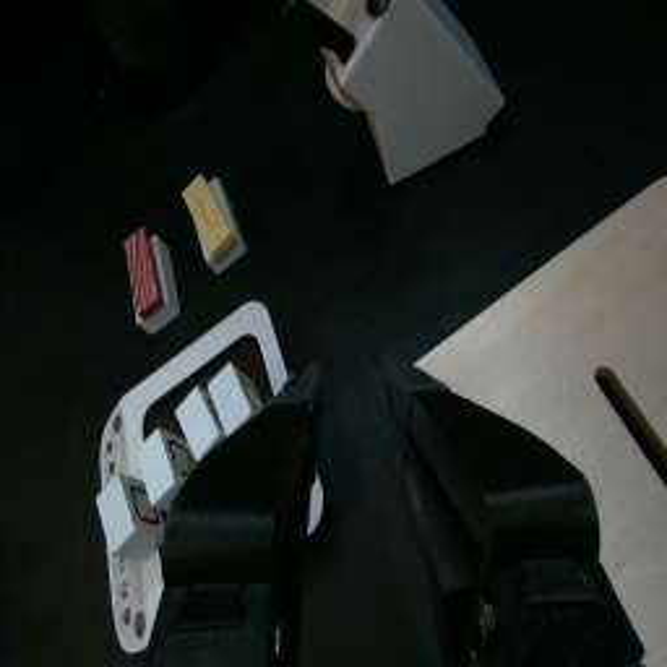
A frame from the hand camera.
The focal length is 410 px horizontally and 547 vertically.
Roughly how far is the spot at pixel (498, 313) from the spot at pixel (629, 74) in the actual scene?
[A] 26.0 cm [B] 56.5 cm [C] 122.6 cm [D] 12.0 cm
A
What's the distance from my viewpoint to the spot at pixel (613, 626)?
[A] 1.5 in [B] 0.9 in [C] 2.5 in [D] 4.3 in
C
